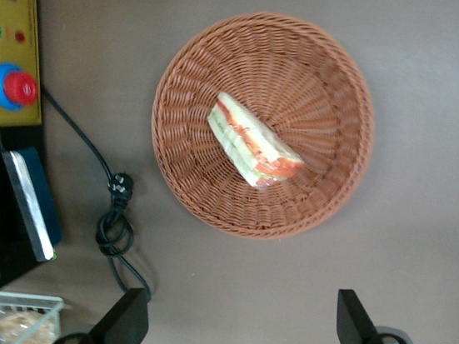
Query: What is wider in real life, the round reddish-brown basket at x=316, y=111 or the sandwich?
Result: round reddish-brown basket
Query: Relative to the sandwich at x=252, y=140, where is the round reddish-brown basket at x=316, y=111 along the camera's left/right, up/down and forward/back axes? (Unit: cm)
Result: 8.5 right, then 5.2 up, then 7.2 forward
